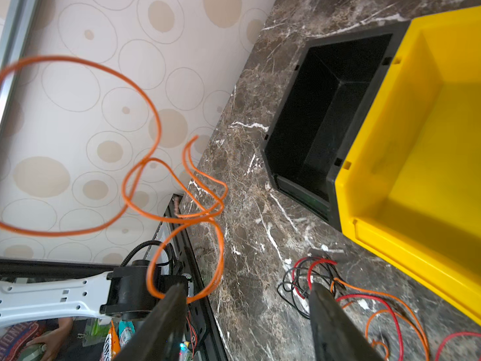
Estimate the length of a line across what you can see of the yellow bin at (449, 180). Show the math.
Physical span ≈ 19.2 cm
Edges: (448, 12), (448, 301)
Span in pixels = 301 − 12 = 289 px
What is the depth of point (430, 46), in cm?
18.2
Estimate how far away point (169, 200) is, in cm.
71.1
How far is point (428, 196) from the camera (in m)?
0.200
